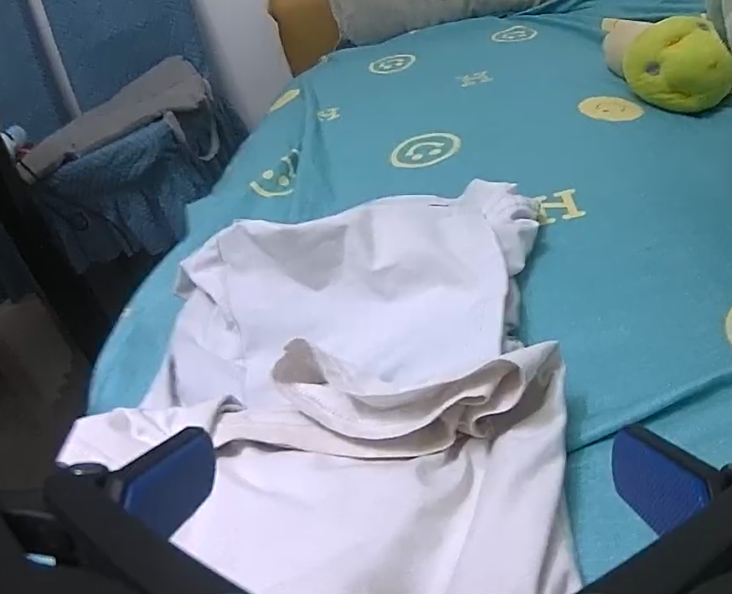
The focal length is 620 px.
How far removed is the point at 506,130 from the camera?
2.038 ft

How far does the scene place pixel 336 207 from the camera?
1.938 ft

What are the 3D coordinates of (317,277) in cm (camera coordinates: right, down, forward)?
(-3.2, -1.3, 41.2)

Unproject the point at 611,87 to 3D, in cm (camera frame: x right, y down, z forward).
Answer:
(28.7, -24.8, 66.5)

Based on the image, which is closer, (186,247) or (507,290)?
(507,290)

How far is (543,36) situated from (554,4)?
0.452 feet

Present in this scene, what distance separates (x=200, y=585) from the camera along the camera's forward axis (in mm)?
63

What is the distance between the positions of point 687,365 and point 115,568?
31.6cm

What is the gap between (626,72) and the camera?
0.620m

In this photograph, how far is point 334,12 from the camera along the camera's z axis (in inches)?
43.65

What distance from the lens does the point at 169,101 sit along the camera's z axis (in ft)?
3.569

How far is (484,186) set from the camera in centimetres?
47.0

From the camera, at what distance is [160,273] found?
1.899ft

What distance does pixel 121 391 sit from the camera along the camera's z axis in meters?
0.458

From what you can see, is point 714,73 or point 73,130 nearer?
point 714,73

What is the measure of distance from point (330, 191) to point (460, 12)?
23.91 inches

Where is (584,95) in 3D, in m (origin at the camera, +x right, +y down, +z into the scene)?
(0.247, -0.231, 0.655)

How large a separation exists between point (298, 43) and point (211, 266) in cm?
90.2

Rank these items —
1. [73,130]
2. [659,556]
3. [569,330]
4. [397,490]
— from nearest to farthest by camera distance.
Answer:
[659,556], [397,490], [569,330], [73,130]

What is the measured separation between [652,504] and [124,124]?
1.134m

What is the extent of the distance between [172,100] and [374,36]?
40.0 cm

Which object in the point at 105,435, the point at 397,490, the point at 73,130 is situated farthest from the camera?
the point at 73,130

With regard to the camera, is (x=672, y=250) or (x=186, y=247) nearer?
(x=672, y=250)
